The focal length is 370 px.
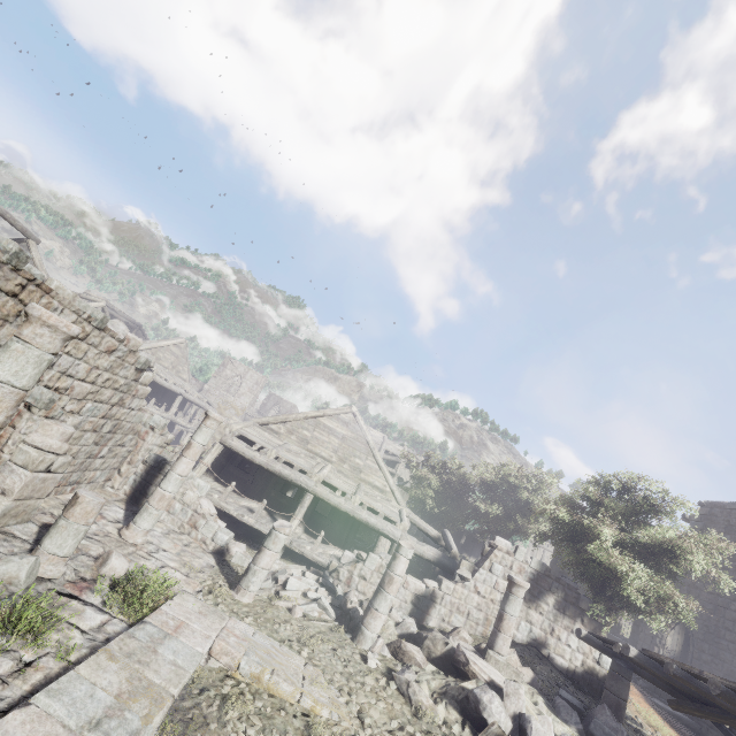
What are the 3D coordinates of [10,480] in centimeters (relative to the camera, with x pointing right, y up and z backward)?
(-733, -230, -756)

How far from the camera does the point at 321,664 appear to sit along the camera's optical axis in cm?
832

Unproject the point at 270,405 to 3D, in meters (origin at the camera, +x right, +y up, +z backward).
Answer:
(-18.90, -7.27, -71.56)

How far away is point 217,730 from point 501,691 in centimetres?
672

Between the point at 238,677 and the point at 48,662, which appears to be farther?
the point at 238,677

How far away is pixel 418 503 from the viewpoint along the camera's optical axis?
28.2 m

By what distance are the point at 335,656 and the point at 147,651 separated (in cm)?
476

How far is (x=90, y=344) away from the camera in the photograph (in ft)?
28.6

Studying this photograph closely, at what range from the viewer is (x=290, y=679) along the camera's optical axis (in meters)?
7.10

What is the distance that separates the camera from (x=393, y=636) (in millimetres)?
10633

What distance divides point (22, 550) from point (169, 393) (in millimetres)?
28078

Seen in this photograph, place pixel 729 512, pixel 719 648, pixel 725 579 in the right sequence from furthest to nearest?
pixel 729 512 → pixel 719 648 → pixel 725 579

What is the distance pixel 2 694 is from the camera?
166 inches

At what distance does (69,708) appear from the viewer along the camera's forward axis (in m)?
4.07

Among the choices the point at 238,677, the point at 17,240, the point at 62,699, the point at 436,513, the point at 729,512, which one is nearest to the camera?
the point at 62,699

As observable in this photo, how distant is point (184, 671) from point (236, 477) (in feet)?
40.1

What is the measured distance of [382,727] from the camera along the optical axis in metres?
7.08

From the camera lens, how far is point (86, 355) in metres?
8.77

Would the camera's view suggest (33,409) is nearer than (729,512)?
Yes

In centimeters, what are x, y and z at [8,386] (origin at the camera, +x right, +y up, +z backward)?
(-426, -23, -437)

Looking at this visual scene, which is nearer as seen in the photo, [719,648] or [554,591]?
[554,591]

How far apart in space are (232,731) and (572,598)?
1221cm

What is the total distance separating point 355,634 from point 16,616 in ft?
24.7
